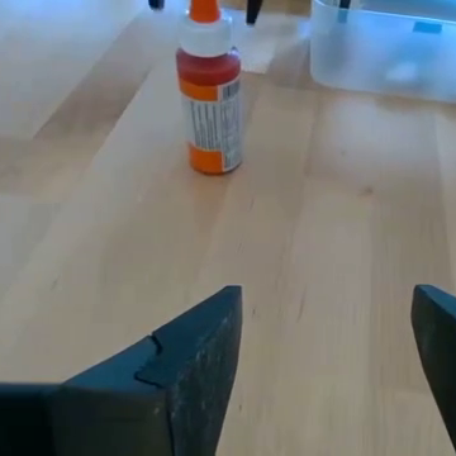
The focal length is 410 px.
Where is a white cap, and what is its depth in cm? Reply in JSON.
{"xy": [205, 37], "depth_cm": 21.4}
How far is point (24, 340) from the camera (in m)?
0.198
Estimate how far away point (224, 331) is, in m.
0.086
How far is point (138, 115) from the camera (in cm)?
30.8
